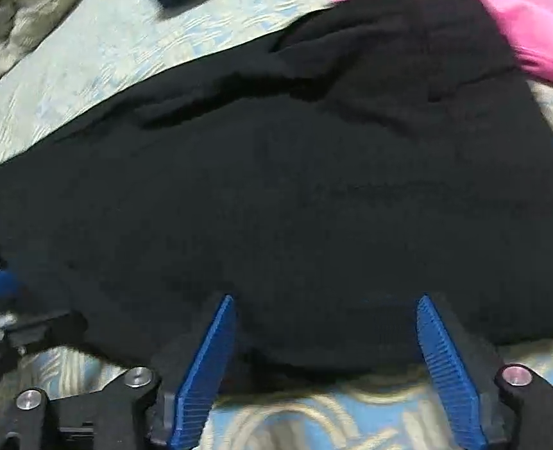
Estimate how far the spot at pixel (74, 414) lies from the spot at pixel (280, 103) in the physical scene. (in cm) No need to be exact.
about 19 centimeters
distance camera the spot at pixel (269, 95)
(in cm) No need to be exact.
about 22 centimeters
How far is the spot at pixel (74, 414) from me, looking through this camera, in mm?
about 72 millimeters
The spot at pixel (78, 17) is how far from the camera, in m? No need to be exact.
about 0.61 meters
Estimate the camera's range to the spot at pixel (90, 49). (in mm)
about 460 millimeters
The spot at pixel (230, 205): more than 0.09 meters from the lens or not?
yes
